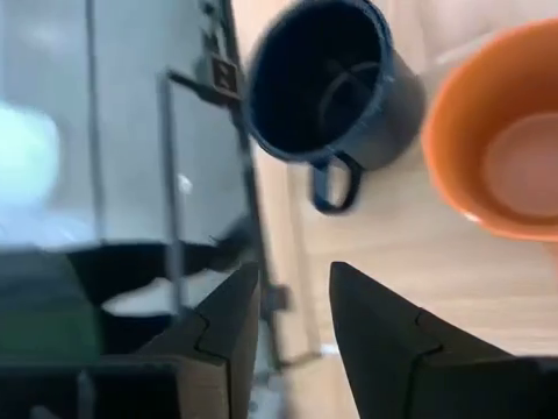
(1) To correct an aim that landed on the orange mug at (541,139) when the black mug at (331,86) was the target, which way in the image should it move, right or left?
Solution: left
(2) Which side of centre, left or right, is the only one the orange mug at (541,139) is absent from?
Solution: left
